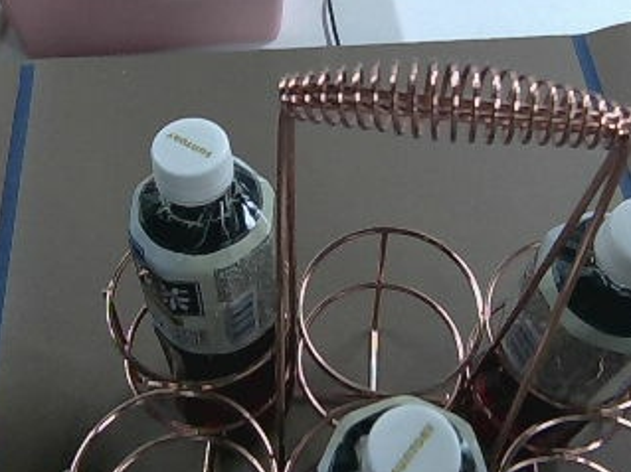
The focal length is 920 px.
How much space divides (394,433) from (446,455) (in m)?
0.017

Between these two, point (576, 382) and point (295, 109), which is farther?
point (576, 382)

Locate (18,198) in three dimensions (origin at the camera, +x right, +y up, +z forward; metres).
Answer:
(-0.189, 0.024, 0.590)

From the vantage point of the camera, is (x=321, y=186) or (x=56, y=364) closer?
(x=56, y=364)

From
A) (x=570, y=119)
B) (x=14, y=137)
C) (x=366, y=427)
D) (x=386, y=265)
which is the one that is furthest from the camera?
(x=14, y=137)

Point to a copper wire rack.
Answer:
[457, 97]

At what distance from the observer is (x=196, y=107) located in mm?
631

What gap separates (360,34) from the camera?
0.809 meters

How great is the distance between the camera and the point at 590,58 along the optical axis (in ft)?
2.158

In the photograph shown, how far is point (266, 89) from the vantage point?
0.639 m

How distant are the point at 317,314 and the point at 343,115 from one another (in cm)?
31.9

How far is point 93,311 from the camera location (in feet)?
1.806

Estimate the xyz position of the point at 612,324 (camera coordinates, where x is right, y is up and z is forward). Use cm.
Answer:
(11.5, -3.4, 35.7)

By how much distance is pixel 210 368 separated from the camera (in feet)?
1.431

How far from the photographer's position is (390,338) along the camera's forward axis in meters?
0.544

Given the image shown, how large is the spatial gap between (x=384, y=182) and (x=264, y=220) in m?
0.235

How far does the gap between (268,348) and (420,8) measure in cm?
48.0

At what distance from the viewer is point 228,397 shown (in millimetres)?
460
